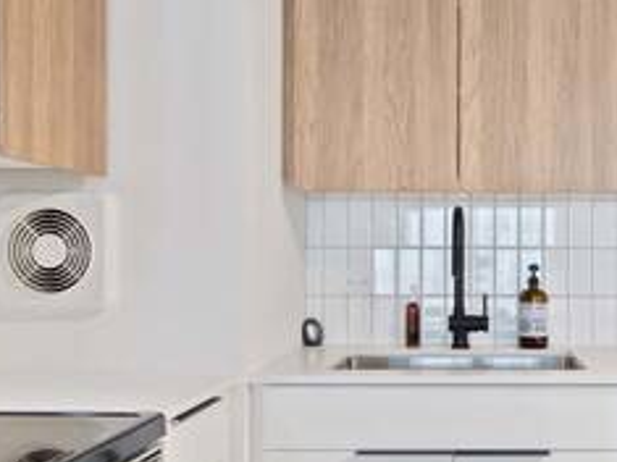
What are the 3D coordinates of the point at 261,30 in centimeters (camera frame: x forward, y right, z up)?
(268, -11, 49)

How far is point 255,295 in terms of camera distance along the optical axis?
262 cm

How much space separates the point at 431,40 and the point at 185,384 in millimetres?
1177

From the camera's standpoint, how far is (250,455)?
2.60 m

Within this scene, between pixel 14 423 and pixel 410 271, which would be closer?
pixel 14 423

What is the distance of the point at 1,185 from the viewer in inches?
102

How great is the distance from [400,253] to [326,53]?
690mm

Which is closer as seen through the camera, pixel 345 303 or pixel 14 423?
pixel 14 423

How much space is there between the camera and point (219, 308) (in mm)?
2535

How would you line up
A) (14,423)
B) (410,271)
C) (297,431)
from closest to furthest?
(14,423)
(297,431)
(410,271)

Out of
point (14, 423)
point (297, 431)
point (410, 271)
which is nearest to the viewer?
point (14, 423)

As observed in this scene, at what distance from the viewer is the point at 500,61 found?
2.88 meters

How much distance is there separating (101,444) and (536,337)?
179 centimetres

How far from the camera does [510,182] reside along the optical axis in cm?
288

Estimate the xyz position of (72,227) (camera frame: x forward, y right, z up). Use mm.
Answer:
(2562, -524, 8)

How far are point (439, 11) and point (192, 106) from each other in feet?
2.52

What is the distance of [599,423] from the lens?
2.50 m

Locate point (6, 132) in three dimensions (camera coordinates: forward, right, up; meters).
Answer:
(2.05, -0.53, 0.18)

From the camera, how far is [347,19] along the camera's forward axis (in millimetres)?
2935

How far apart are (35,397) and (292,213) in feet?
3.81

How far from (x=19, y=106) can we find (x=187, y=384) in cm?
66

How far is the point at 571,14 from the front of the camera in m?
2.85
